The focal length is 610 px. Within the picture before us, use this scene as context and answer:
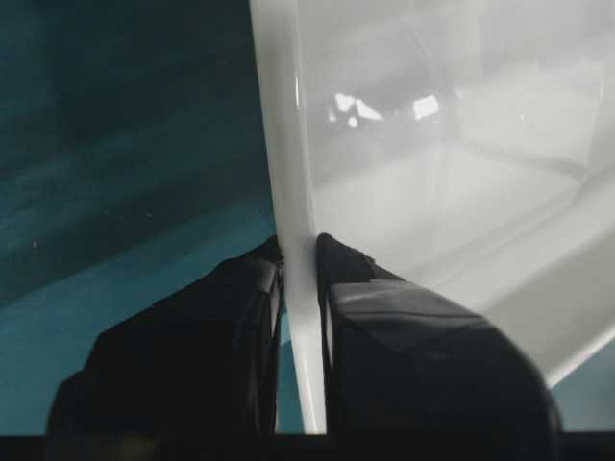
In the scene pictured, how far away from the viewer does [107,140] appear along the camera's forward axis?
0.15 m

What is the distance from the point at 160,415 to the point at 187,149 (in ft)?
0.30

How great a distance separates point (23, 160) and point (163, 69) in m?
0.04

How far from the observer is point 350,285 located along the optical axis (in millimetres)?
116

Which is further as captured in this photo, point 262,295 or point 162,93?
point 162,93

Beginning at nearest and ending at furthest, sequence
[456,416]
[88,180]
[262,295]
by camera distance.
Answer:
[456,416] < [262,295] < [88,180]

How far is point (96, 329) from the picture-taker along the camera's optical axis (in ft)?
0.53

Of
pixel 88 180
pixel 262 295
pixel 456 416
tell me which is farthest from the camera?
pixel 88 180

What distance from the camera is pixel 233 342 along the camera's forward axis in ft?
0.30

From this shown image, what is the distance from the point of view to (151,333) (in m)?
0.09

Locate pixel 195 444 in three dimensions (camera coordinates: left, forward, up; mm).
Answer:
(12, 72, -26)

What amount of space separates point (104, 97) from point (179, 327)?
0.231 ft

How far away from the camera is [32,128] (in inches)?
5.38

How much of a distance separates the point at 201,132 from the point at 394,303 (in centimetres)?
7.7

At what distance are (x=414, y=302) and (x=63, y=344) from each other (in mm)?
98

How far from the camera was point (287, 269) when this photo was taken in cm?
15.1

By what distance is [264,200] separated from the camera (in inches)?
6.89

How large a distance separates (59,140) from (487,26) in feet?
0.45

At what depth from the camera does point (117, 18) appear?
138 millimetres

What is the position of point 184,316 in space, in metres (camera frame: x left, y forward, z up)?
(0.018, 0.101, -0.015)

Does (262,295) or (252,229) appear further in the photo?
(252,229)

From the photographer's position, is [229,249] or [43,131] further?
[229,249]

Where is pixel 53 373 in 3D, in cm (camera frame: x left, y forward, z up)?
(6.4, 16.1, -3.9)
